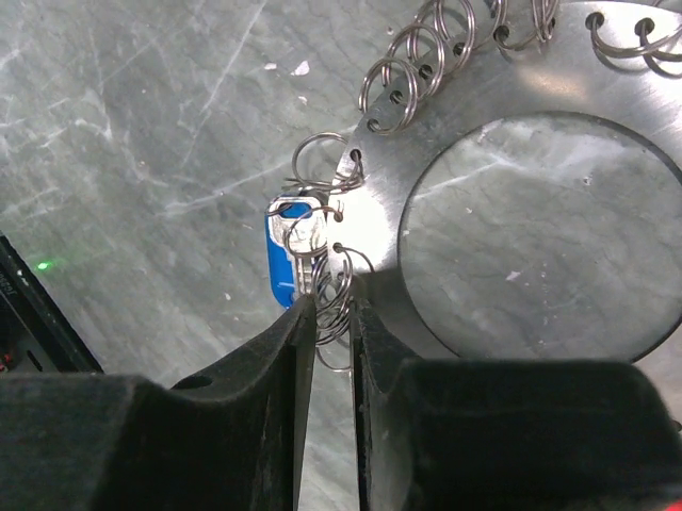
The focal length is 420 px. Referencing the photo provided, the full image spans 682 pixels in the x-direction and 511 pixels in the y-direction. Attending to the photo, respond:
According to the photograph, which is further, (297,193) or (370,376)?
(297,193)

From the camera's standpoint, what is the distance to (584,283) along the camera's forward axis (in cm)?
12.8

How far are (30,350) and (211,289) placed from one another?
0.504 feet

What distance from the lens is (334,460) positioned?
19.1 cm

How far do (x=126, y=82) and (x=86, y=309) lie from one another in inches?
5.18

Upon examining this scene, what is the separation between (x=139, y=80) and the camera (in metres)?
0.176

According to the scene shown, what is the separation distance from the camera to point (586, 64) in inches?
4.40

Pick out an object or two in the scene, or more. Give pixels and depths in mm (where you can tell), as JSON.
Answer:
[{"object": "blue tag", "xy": [282, 261], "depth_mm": 165}, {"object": "keyring", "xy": [533, 75]}]

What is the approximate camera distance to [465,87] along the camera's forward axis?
12.5cm

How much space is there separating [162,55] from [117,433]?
176 mm

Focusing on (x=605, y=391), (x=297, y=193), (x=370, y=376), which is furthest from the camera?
(x=297, y=193)

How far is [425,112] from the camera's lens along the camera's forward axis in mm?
132

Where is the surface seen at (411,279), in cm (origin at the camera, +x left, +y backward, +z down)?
(-2.3, -15.1, 1.0)

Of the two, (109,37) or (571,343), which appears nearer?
(571,343)

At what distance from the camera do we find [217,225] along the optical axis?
18.0cm

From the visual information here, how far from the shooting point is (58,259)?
235mm

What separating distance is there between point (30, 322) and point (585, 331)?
0.294 m

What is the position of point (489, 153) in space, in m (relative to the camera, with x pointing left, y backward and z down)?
(-0.043, -0.129, -0.030)
